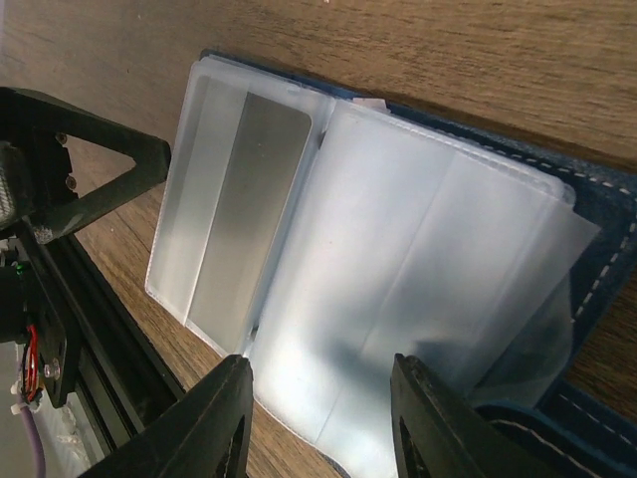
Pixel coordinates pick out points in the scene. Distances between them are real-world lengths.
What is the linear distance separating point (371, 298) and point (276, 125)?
59 millimetres

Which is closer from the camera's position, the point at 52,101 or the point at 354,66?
the point at 354,66

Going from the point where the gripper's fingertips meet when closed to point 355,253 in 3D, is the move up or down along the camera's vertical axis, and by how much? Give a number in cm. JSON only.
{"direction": "up", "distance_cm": 3.1}

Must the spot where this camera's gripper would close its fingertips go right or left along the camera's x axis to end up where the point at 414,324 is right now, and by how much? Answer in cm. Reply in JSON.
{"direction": "right", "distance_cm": 2.1}

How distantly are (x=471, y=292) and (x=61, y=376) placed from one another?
0.30 m

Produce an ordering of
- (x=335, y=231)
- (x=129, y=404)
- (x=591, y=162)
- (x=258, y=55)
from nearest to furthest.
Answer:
(x=591, y=162)
(x=335, y=231)
(x=258, y=55)
(x=129, y=404)

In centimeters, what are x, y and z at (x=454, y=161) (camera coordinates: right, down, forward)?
(2.9, -1.6, 8.3)

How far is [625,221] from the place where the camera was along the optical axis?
0.228ft

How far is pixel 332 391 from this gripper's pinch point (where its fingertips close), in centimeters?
1.4

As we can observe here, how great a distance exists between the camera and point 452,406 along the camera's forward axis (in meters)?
0.07

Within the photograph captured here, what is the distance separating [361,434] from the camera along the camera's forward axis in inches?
4.00

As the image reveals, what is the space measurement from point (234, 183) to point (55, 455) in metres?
0.32

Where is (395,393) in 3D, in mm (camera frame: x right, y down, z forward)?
(19, 37, 92)

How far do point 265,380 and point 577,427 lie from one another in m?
0.08

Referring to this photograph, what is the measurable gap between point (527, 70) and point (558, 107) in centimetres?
1.1

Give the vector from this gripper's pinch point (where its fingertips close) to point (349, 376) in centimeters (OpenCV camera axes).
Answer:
(0.7, 0.2, 0.8)

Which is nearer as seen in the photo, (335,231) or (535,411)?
(535,411)

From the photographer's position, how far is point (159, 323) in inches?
7.71

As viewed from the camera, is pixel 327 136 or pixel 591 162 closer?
pixel 591 162

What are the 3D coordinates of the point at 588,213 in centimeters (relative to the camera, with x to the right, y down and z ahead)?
(5.1, -0.5, 7.2)

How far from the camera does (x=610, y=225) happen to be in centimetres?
7.1

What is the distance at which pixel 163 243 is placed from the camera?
15.3cm

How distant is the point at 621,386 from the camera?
2.88 inches

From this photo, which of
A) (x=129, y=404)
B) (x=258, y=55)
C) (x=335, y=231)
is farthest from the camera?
(x=129, y=404)

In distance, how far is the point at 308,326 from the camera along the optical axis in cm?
11.1

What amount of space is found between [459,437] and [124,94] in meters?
0.24

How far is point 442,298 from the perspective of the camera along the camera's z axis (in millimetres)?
85
